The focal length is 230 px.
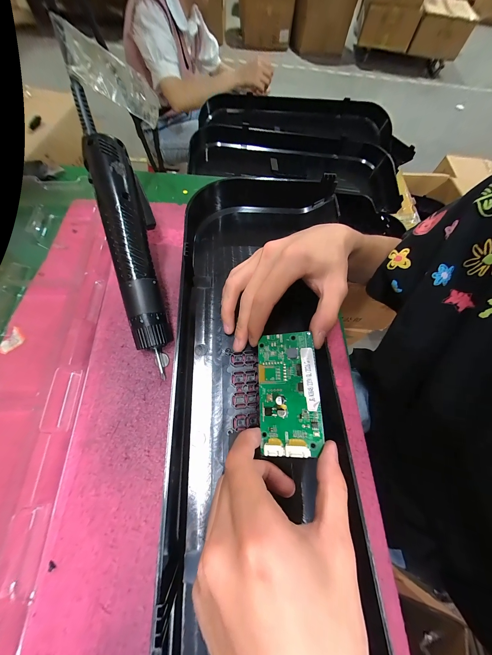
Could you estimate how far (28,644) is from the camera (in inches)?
5.54

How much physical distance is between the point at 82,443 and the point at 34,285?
179mm

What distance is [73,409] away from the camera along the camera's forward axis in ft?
0.646

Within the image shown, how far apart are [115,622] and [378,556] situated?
0.615 feet

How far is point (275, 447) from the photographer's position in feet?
0.547

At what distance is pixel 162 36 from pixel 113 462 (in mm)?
1280

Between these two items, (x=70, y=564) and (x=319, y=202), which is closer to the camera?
(x=70, y=564)

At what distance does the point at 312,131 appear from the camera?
0.642 m

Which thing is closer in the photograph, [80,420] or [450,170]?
[80,420]

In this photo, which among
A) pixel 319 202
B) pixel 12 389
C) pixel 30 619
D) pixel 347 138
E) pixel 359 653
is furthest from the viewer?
pixel 347 138

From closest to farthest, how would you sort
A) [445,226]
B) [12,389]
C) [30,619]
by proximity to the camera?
[30,619] < [12,389] < [445,226]

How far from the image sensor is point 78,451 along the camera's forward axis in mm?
185

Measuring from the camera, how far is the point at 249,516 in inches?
4.19

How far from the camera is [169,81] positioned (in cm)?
83.1

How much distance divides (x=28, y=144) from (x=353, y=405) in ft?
5.054

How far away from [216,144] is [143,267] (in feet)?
1.721

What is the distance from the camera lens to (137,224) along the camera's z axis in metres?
0.208

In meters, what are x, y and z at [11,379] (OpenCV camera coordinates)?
(-0.210, 0.047, 0.202)

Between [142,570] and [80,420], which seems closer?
[142,570]

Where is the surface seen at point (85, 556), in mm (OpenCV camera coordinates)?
(-113, 163, 160)

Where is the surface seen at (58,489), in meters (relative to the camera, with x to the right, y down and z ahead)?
(-0.144, 0.125, 0.173)

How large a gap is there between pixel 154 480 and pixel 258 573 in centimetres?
11.9

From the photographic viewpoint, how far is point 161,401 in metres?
0.206
